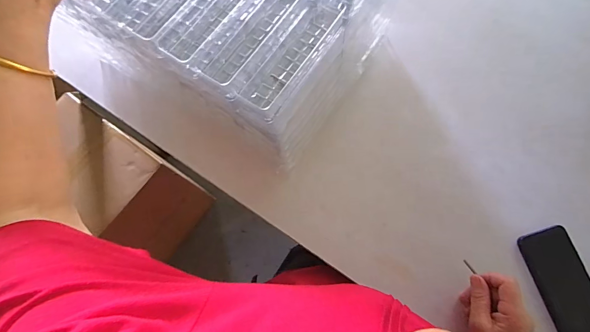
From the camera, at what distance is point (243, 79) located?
0.390 metres

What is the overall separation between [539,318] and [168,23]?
653mm

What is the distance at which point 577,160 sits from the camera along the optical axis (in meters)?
0.528

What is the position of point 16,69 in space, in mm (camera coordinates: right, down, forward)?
(-241, -84, 300)

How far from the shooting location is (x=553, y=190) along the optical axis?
509mm

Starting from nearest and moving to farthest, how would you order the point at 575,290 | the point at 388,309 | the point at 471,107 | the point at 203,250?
the point at 388,309
the point at 575,290
the point at 471,107
the point at 203,250

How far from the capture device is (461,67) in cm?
61.4

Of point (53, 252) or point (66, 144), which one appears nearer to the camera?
point (53, 252)

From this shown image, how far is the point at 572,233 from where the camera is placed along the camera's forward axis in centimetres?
49.1

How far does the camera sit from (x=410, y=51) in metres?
0.620

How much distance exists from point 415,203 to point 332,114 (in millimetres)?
200

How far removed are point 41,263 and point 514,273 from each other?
0.582 metres

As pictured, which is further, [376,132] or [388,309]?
[376,132]

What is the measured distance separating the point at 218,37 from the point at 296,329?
328 mm

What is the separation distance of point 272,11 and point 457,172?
379 millimetres

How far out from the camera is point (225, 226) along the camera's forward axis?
1298 millimetres

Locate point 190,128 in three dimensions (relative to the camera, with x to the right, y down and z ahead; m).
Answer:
(-0.180, -0.065, 0.581)

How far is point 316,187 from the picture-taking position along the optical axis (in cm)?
54.1

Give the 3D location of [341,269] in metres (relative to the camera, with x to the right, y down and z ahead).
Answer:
(0.074, 0.161, 0.506)

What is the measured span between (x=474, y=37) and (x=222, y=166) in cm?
54.9

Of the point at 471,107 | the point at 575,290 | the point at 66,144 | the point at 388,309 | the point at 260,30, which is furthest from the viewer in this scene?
the point at 66,144

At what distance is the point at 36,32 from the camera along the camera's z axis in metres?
0.303
